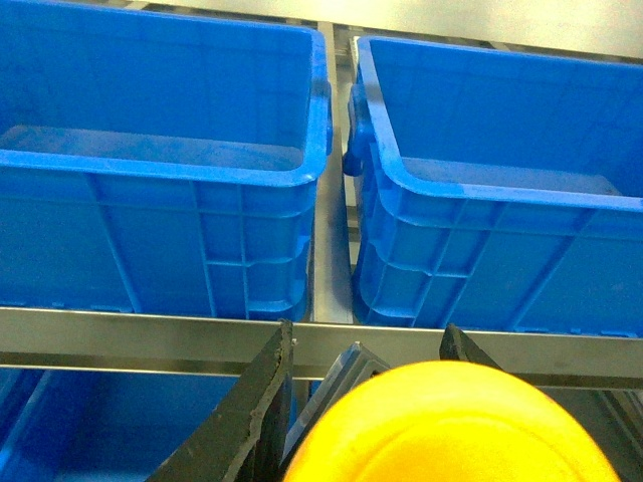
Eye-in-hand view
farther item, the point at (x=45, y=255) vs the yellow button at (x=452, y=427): the point at (x=45, y=255)
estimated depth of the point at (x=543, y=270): 13 in
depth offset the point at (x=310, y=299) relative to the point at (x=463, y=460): 12 in
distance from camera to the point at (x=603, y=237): 11 in
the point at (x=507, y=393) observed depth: 3 in
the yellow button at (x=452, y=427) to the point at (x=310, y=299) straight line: 12 in
